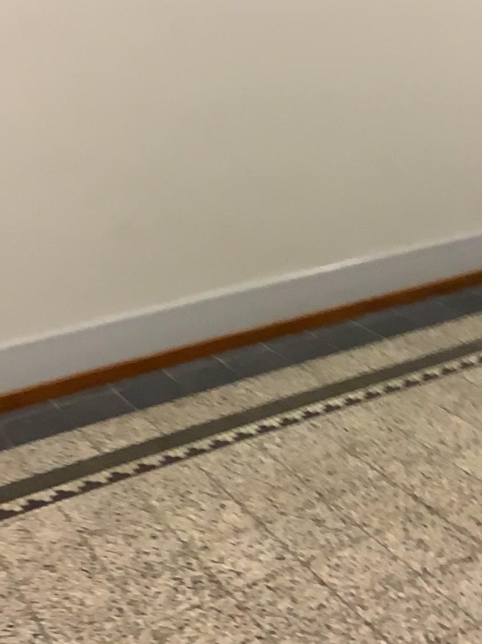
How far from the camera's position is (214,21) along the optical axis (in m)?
3.45

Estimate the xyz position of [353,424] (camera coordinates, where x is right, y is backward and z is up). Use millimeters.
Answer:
(348, -3163, -314)

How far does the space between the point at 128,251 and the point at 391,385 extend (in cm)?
101

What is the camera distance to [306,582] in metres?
2.44

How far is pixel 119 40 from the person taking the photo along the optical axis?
10.8 feet

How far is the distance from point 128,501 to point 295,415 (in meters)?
0.66

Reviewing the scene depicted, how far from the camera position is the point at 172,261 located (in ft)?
12.0

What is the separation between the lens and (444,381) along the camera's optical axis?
3400 mm

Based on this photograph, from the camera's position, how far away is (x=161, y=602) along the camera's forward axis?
240cm

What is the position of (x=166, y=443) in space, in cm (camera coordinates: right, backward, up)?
(-22, -312, -36)

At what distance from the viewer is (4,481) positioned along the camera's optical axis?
2953 mm

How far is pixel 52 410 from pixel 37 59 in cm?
112

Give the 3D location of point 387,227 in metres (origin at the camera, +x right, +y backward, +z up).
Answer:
(0.59, -4.08, 0.38)

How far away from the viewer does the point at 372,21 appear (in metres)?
3.76

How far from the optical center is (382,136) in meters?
3.94
